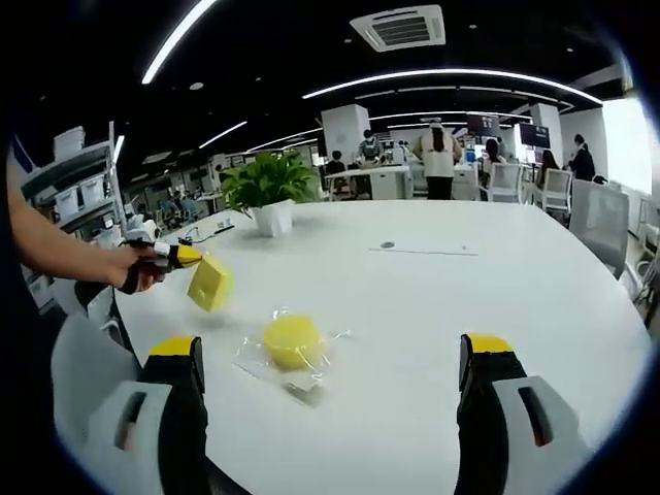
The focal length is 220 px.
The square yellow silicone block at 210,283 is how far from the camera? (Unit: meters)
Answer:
0.325m.
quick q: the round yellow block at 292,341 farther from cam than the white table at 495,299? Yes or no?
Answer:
No.
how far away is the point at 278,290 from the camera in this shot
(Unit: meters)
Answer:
0.460m.
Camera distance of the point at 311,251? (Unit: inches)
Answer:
25.4in.
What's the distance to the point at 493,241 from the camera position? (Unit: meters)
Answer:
0.500m.
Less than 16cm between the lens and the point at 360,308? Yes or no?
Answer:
No.
